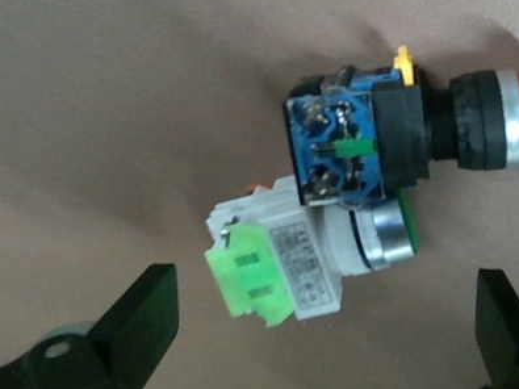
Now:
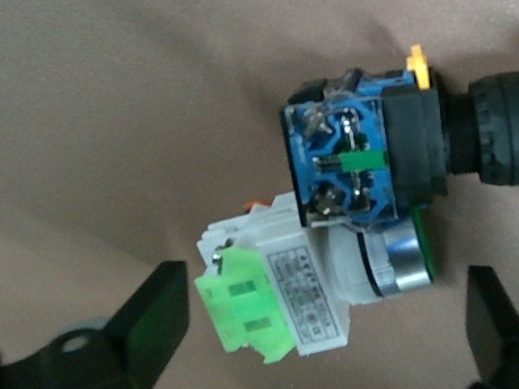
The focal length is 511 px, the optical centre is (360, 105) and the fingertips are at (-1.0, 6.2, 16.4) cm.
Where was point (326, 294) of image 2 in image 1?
[322, 265]
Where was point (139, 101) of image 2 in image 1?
[153, 92]
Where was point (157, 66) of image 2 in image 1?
[169, 61]
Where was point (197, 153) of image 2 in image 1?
[206, 139]
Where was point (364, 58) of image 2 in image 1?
[357, 56]
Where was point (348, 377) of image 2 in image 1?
[341, 342]
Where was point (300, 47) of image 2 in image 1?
[299, 46]
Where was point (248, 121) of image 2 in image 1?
[253, 111]
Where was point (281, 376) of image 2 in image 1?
[281, 338]
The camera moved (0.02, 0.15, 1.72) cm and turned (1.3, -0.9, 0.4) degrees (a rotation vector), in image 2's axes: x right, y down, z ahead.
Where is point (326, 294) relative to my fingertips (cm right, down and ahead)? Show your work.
Match in image 1: (322, 265)
Lens distortion: small
Without the rotation = (322, 265) rotated by (-1.3, 0.9, -0.4) degrees = (331, 278)
Disparity in y = 278 − 294 = -16 px
Pixels from centre = 278 − 105 = 173 px
Depth = (focal length × move down − pixels from centre × move ahead) / disparity = (511 × 0.15 − 173 × 1.72) / (-16) = (76.65 − 297.56) / (-16) = -220.91 / (-16) = 13.8 cm
Right of the camera = (x − centre x) × depth / focal length = (326 − 360) × 13.8 / 511 = -0.9 cm
Down from the camera = (y − centre y) × depth / focal length = (294 − 105) × 13.8 / 511 = 5.1 cm
Offset = (right, down, depth) − fingertips = (-0.9, 5.1, 13.8) − (-1.0, 6.2, 16.4) = (0.1, -1.1, -2.6) cm
Is that point where the fingertips would close? maybe
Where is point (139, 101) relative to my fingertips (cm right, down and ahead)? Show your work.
Match in image 1: (153, 92)
Lens distortion: small
Without the rotation = (153, 92) rotated by (-1.3, 0.9, -0.4) degrees = (162, 105)
Disparity in x = 162 − 139 = 23 px
Pixels from centre = 162 − 360 = -198 px
Depth = (focal length × move right − pixels from centre × move ahead) / disparity = (511 × 0.02 − (-198) × 1.72) / 23 = (10.22 − (-340.56)) / 23 = 350.78 / 23 = 15.3 cm
Right of the camera = (x − centre x) × depth / focal length = (139 − 360) × 15.3 / 511 = -6.6 cm
Down from the camera = (y − centre y) × depth / focal length = (101 − 105) × 15.3 / 511 = -0.1 cm
Offset = (right, down, depth) − fingertips = (-6.6, -0.1, 15.3) − (-1.0, 6.2, 16.4) = (-5.6, -6.3, -1.1) cm
Is that point where the fingertips would close? no
